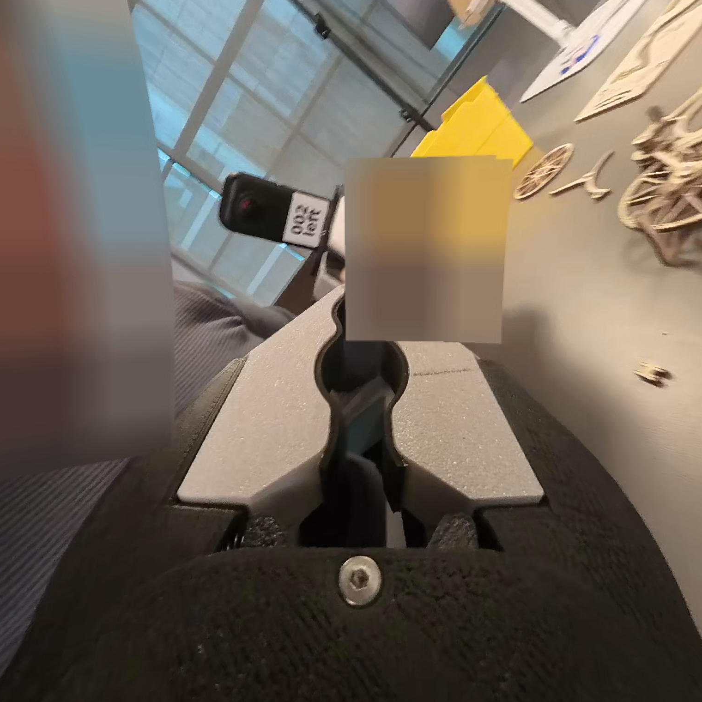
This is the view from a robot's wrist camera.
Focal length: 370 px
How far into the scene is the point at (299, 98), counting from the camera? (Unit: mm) Roughly 2613 mm.
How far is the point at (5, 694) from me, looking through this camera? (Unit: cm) 4.9 cm, roughly.
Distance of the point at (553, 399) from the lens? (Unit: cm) 19.1 cm from the camera.
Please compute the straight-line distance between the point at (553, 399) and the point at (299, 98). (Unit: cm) Close to 311.6 cm.
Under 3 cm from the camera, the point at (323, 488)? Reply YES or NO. NO.
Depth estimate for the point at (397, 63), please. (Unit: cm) 244.0 cm or so.
